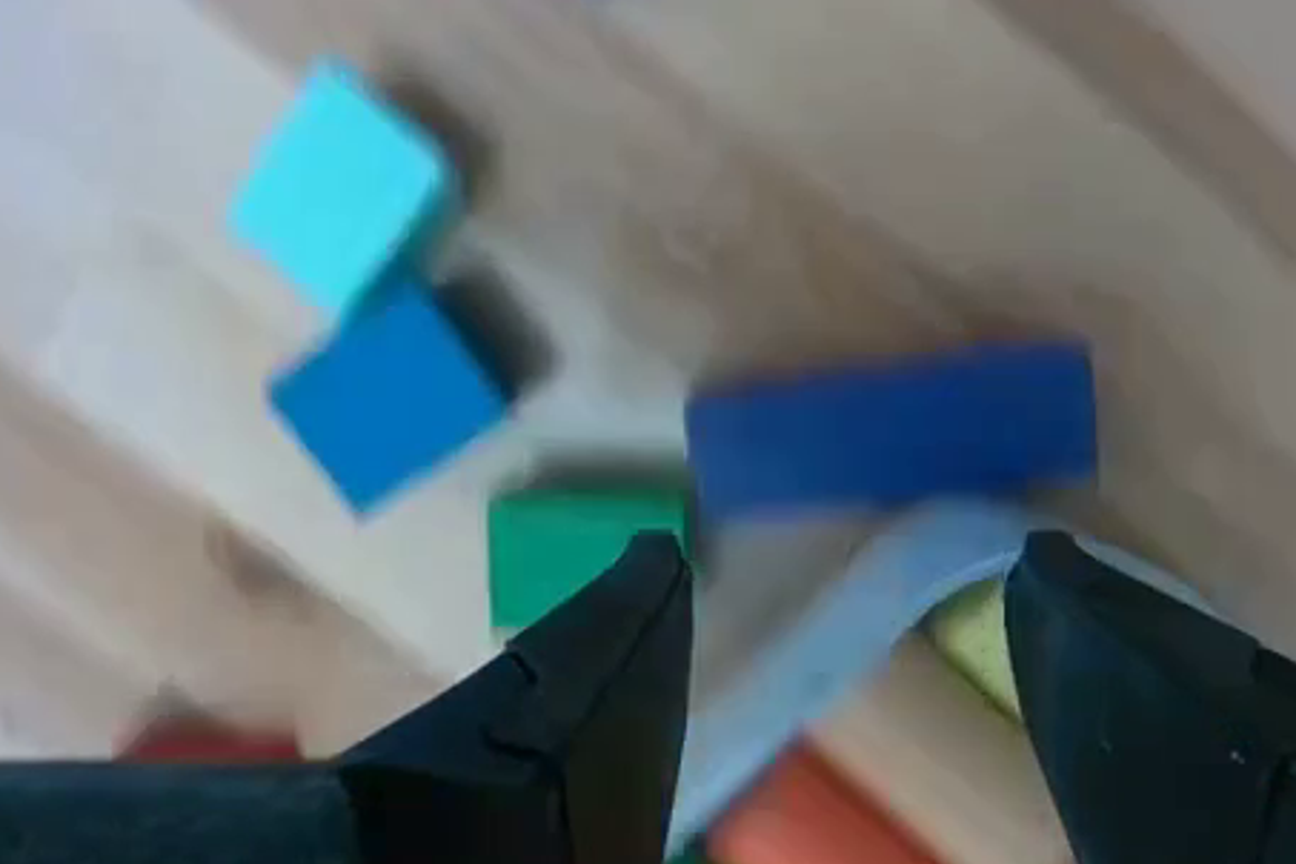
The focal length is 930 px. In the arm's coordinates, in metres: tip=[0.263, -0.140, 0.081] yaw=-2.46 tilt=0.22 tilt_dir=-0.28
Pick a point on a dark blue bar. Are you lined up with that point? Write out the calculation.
Dark blue bar: at (894, 430)
Going straight down, the gripper lands at: (860, 465)
Error right in the image ≈ 0.006 m
Error up in the image ≈ 0.006 m
Image right, in the arm's axes = (cos(yaw), sin(yaw)) = (cos(-2.46), sin(-2.46)) = (-0.777, -0.630)
Image up, in the arm's axes = (-sin(yaw), cos(yaw)) = (0.630, -0.777)
Move = error right * image right + error up * image up = 0.006 * (-0.777, -0.630) + 0.006 * (0.630, -0.777) = (-0.001, -0.008) m
New position = tip + move = (0.263, -0.140) + (-0.001, -0.008) = (0.262, -0.148) m
Distance to move = sqrt((-0.001)^2 + (-0.008)^2) = 0.008 m
Lined up (within 0.02 m)? 0.008 < 0.02, so yes
